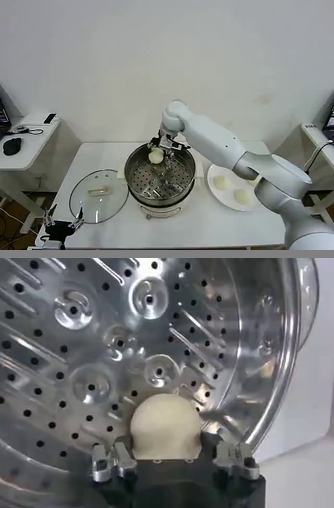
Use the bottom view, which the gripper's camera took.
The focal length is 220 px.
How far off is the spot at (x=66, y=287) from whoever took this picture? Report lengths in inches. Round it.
7 in
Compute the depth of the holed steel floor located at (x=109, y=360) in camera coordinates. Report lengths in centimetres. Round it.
22 cm
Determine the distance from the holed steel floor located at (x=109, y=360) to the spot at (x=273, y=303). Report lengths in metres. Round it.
0.16 m
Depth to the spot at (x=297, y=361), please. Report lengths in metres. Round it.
0.51 m
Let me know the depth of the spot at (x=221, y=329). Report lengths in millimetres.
252 mm
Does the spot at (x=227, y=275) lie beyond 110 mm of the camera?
yes
